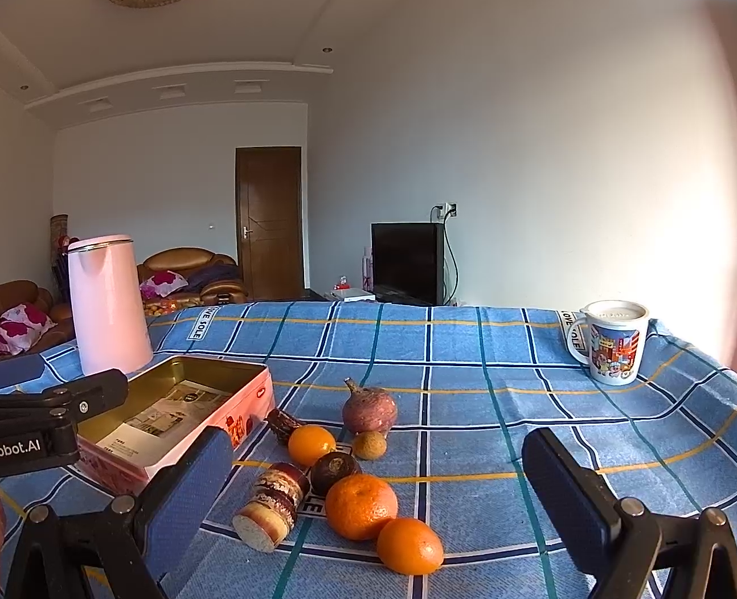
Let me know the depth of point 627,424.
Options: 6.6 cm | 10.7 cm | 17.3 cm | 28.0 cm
28.0 cm
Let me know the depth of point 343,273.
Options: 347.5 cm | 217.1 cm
347.5 cm
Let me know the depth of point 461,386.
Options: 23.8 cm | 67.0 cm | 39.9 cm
39.9 cm
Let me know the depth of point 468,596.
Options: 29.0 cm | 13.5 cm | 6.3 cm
13.5 cm
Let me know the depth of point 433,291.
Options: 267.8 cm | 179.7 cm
179.7 cm
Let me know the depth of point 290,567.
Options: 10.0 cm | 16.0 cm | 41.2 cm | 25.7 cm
16.0 cm
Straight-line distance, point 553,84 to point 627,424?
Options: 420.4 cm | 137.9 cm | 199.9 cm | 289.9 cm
137.9 cm
